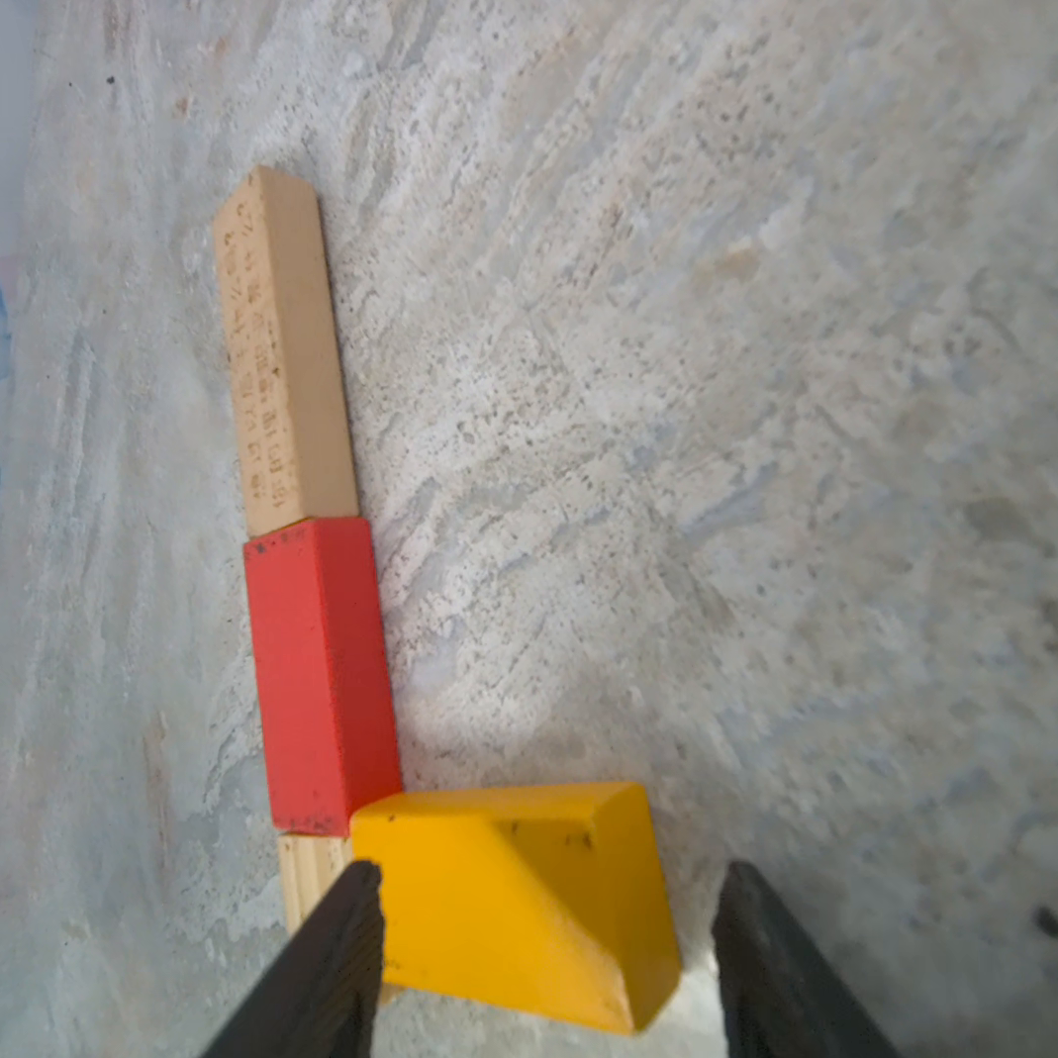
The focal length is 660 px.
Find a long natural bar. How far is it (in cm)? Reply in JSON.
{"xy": [285, 348], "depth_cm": 14.2}
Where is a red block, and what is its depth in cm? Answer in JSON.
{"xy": [321, 676], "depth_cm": 13.4}
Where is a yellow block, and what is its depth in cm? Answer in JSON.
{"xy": [521, 892], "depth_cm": 10.2}
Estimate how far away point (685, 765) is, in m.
0.10
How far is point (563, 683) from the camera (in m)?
0.12
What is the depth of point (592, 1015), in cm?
9.5
